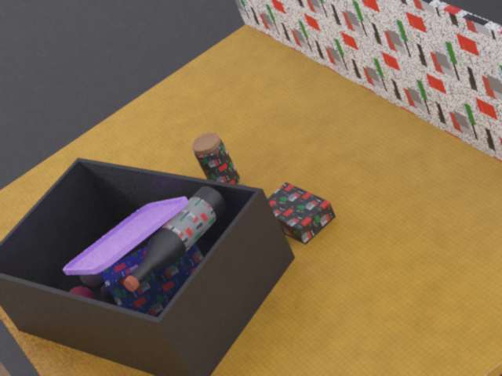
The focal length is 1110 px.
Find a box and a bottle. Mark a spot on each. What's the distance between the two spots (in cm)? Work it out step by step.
Box: at (300, 212), depth ~ 259.5 cm
Bottle: at (179, 234), depth ~ 241.4 cm
Offset in the image plane ~ 27.7 cm
Depth offset = 259.5 - 241.4 = 18.1 cm
Total distance = sqrt(offset in the image plane**2 + depth offset**2) = sqrt(27.7**2 + 18.1**2) = 33.1 cm
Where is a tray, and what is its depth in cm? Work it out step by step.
Pixel: (125, 236)
Edges: (76, 274), (175, 198)
Apparent size = sqrt((175 - 76)**2 + (274 - 198)**2) = 125 px
Real size ~ 28.3 cm
Distance from the camera = focal length * real size / apparent size = 1110 * 28.3 / 125 = 251.3 cm
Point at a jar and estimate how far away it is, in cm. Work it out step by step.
Pixel: (215, 159)
Edges: (202, 167), (228, 154)
Apparent size = sqrt((228 - 202)**2 + (167 - 154)**2) = 29 px
Real size ~ 7.5 cm
Distance from the camera = focal length * real size / apparent size = 1110 * 7.5 / 29 = 287.1 cm
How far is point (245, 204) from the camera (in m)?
2.497
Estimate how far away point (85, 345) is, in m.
2.544
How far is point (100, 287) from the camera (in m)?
2.739
